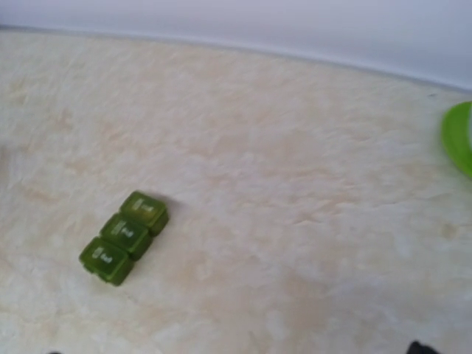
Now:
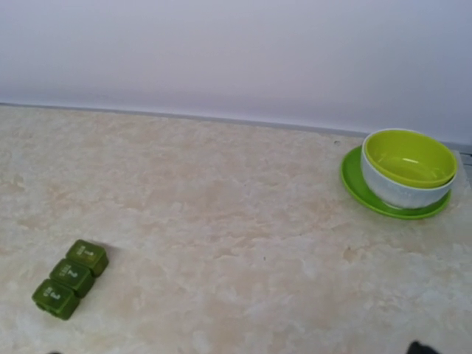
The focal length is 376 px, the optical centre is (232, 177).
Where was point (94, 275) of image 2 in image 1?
[151, 234]
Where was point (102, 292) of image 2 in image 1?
[161, 254]
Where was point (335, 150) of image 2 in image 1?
[432, 104]
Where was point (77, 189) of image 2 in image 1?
[133, 129]
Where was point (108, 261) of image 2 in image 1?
[169, 217]
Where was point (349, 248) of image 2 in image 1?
[448, 224]
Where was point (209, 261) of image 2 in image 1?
[287, 226]
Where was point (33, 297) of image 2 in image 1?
[80, 258]
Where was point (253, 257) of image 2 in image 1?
[339, 226]
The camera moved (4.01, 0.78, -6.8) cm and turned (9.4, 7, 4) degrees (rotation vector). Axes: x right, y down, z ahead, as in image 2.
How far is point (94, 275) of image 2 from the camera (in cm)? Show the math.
In image 1: (151, 234)
Lens distortion: too large to triangulate
Depth by eye: about 38.5 cm
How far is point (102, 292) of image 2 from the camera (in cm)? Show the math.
In image 1: (161, 254)
Lens distortion: too large to triangulate
Depth by eye: about 38.0 cm
